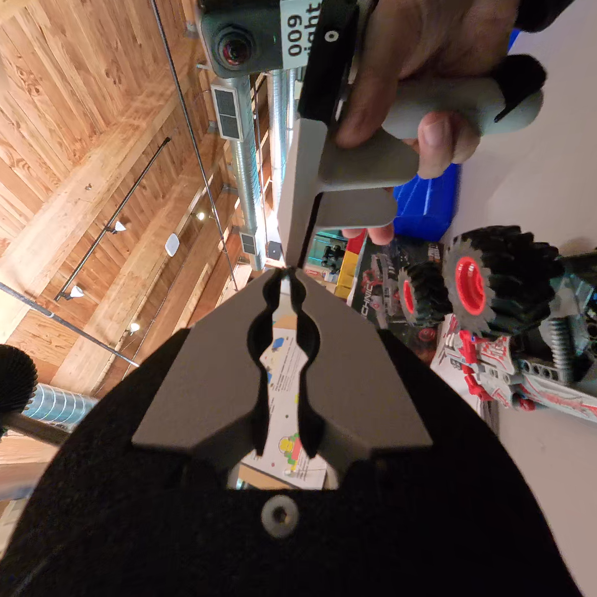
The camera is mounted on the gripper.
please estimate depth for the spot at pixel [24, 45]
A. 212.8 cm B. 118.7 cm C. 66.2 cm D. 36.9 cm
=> A
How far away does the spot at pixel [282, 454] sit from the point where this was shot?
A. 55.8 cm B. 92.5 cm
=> A
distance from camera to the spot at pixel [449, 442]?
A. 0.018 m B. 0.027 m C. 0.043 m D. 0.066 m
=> D
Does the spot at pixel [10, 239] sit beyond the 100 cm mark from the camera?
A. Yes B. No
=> A
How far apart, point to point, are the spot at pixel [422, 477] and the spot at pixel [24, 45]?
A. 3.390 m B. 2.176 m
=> A
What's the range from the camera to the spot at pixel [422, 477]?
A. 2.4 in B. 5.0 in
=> A
